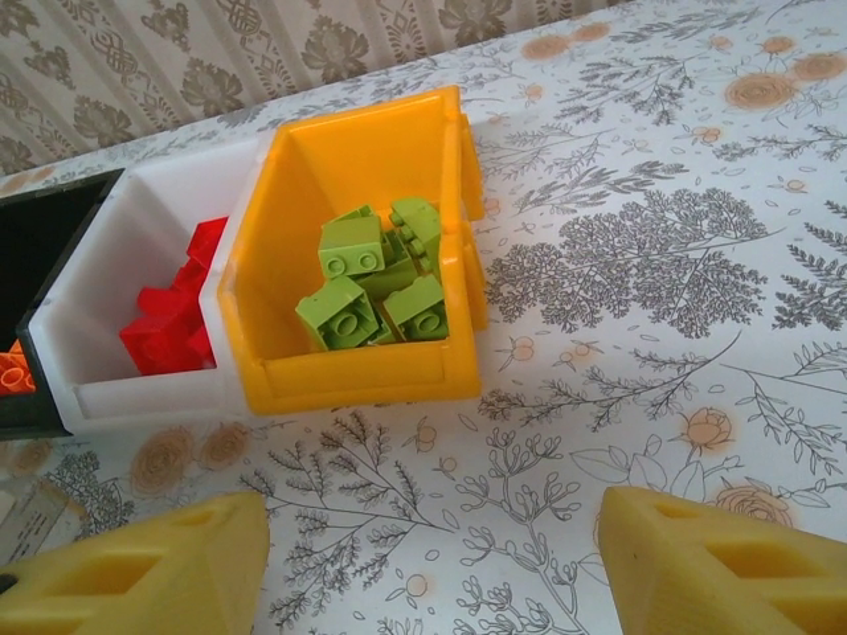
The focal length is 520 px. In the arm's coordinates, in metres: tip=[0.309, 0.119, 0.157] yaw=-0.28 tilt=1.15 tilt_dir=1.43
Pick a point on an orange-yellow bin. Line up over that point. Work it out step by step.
Orange-yellow bin: at (356, 385)
Where the gripper would land: (541, 631)
Gap right in the picture ≈ -0.068 m
Gap up in the picture ≈ 0.101 m
Picture right, in the arm's axes = (cos(yaw), sin(yaw)) = (cos(-0.28), sin(-0.28)) = (0.961, -0.276)
Picture up, in the arm's axes = (-sin(yaw), cos(yaw)) = (0.276, 0.961)
Move = gap right * picture right + gap up * picture up = -0.068 * (0.961, -0.276) + 0.101 * (0.276, 0.961) = (-0.037, 0.116) m
Target = tip + move = (0.309, 0.119) + (-0.037, 0.116) = (0.272, 0.235) m
Length of the move = sqrt((-0.037)^2 + 0.116^2) = 0.122 m
Lined up before moving (within 0.02 m)? 0.122 >= 0.02, so no
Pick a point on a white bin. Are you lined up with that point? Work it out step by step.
White bin: at (144, 396)
Where the gripper would land: (541, 631)
Gap right in the picture ≈ -0.190 m
Gap up in the picture ≈ 0.114 m
Picture right, in the arm's axes = (cos(yaw), sin(yaw)) = (cos(-0.28), sin(-0.28)) = (0.961, -0.276)
Picture up, in the arm's axes = (-sin(yaw), cos(yaw)) = (0.276, 0.961)
Move = gap right * picture right + gap up * picture up = -0.190 * (0.961, -0.276) + 0.114 * (0.276, 0.961) = (-0.151, 0.162) m
Target = tip + move = (0.309, 0.119) + (-0.151, 0.162) = (0.158, 0.281) m
Length of the move = sqrt((-0.151)^2 + 0.162^2) = 0.221 m
Lined up (within 0.02 m)? 0.221 >= 0.02, so no
